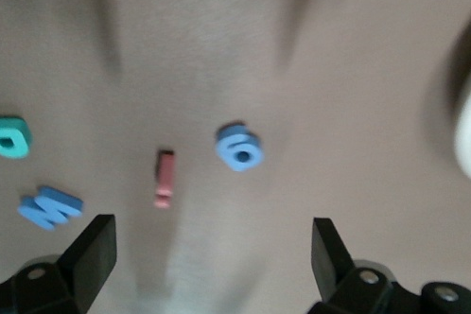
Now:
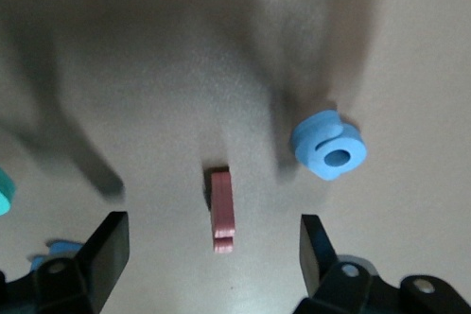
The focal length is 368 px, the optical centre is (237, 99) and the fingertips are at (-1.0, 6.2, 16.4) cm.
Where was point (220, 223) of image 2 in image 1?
[162, 186]
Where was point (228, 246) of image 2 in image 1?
[164, 201]
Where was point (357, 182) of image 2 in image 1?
[258, 177]
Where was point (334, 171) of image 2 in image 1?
[240, 165]
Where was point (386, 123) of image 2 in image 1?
[282, 138]
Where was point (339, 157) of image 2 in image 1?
[244, 156]
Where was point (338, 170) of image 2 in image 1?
[243, 165]
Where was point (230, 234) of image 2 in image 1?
[168, 194]
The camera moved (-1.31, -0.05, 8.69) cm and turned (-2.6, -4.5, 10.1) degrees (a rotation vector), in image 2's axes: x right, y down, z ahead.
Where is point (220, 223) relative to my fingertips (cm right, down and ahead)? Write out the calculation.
Match in image 1: (162, 186)
Lens distortion: small
Without the rotation = (162, 186) rotated by (2.6, 4.5, -10.1) degrees = (207, 177)
Shift in y = 177 − 223 = -46 px
Pixels from centre = 177 − 99 = 78 px
Depth = (focal length × move down − pixels from centre × move ahead) ÷ shift = (368 × (-0.05) − 78 × 8.69) ÷ (-46) = (-18.4 − 677.82) ÷ (-46) = -696.22 ÷ (-46) = 15.1 cm
Right of the camera = (x − centre x) × depth ÷ focal length = (220 − 237) × 15.1 ÷ 368 = -0.7 cm
Down from the camera = (y − centre y) × depth ÷ focal length = (223 − 99) × 15.1 ÷ 368 = 5.1 cm
From the fingertips = (right, down, depth) − fingertips = (-0.7, 5.1, 15.1) − (-1.0, 6.2, 16.4) = (0.3, -1.1, -1.3) cm
Between the fingers? maybe
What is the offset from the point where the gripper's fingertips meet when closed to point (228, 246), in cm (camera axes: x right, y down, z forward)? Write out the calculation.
Match in image 1: (164, 201)
Lens distortion: small
Without the rotation = (164, 201) rotated by (2.6, 4.5, -10.1) degrees = (211, 191)
Shift in y = 191 − 246 = -55 px
Pixels from centre = 191 − 99 = 92 px
Depth = (focal length × move down − pixels from centre × move ahead) ÷ shift = (368 × (-0.05) − 92 × 8.69) ÷ (-55) = (-18.4 − 799.48) ÷ (-55) = -817.88 ÷ (-55) = 14.9 cm
Right of the camera = (x − centre x) × depth ÷ focal length = (228 − 237) × 14.9 ÷ 368 = -0.4 cm
Down from the camera = (y − centre y) × depth ÷ focal length = (246 − 99) × 14.9 ÷ 368 = 6.0 cm
From the fingertips = (right, down, depth) − fingertips = (-0.4, 6.0, 14.9) − (-1.0, 6.2, 16.4) = (0.6, -0.2, -1.5) cm
Between the fingers? yes
